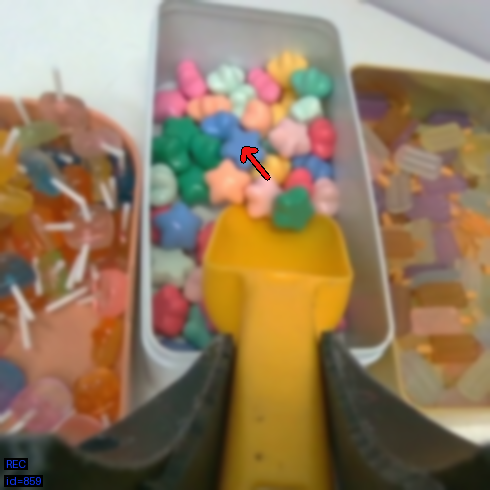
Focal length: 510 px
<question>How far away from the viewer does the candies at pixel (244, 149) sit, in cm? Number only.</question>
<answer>26.1</answer>
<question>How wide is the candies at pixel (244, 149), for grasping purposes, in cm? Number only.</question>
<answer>2.0</answer>
